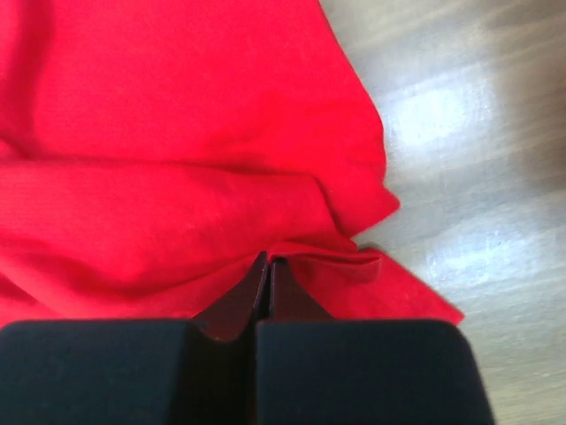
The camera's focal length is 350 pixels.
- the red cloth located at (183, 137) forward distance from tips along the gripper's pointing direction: 2.2 in
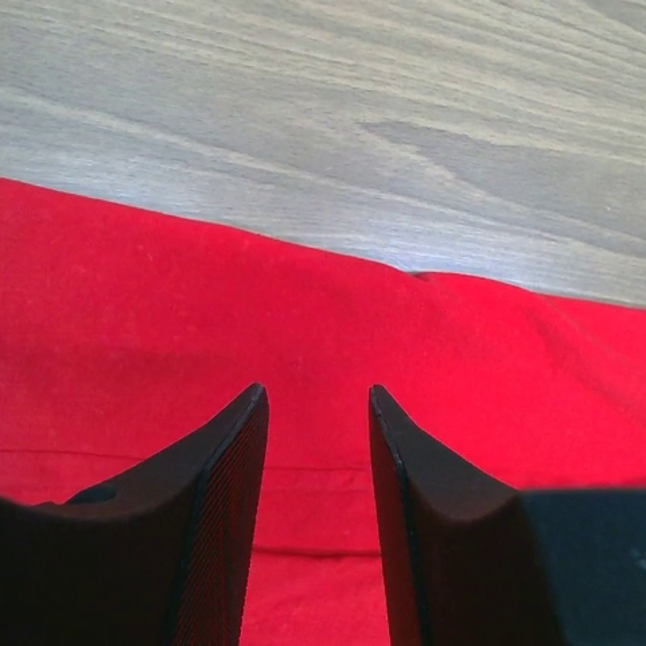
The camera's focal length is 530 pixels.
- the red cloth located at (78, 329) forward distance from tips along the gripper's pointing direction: 2.1 in
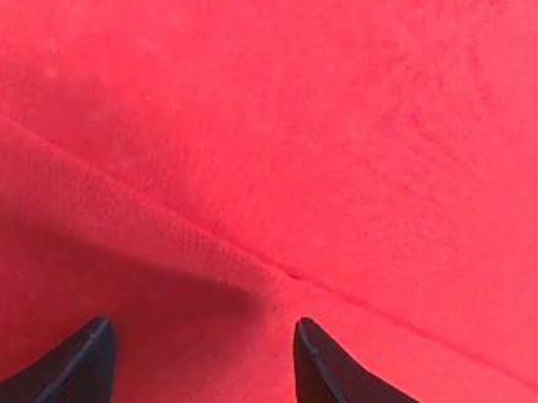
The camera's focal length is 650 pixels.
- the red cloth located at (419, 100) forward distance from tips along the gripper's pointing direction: 2.3 in
